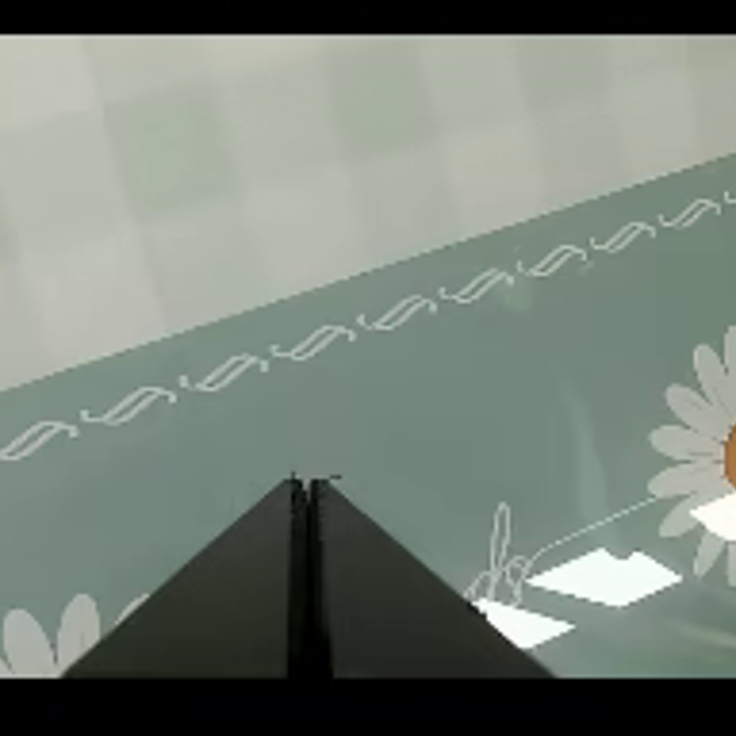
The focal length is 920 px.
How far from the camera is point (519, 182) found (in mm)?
364

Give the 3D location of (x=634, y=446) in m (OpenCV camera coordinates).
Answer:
(0.115, 0.034, 0.403)

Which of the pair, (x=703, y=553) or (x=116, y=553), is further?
(x=703, y=553)

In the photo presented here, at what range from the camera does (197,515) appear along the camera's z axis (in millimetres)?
326

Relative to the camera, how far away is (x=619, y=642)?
412 mm

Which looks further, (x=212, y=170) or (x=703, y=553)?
(x=703, y=553)

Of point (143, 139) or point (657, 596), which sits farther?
point (657, 596)

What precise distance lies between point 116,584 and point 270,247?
0.130m

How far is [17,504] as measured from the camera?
0.300 metres

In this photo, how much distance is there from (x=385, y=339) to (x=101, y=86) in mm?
134

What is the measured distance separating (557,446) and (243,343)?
143 mm

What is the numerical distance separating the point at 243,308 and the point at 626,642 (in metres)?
0.231

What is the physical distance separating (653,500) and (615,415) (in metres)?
0.045

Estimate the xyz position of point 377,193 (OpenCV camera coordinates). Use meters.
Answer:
(0.003, -0.064, 0.340)

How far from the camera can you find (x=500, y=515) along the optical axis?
14.92 inches

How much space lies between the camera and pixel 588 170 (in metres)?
0.376

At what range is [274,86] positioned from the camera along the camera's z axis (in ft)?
1.046

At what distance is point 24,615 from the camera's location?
305 millimetres

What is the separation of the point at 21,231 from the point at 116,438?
76 millimetres

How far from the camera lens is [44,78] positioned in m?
0.288

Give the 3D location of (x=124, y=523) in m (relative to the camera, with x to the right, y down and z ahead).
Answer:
(-0.084, 0.054, 0.315)
